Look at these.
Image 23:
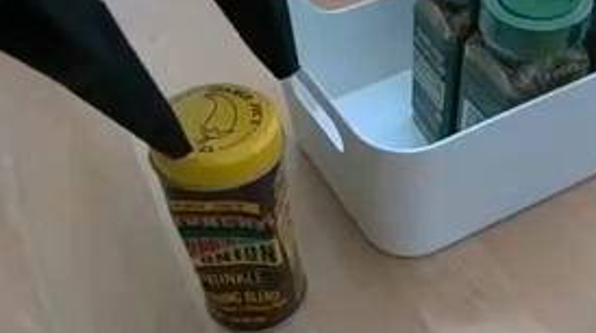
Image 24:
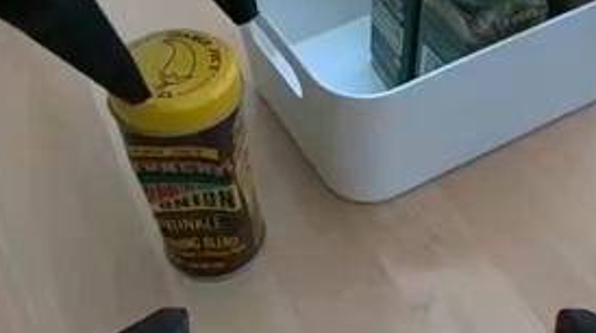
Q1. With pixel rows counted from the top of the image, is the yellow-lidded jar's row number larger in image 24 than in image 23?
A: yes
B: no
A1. B

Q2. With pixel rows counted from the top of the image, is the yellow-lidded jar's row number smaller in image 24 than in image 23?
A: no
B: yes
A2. B

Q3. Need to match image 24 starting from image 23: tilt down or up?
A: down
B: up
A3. A

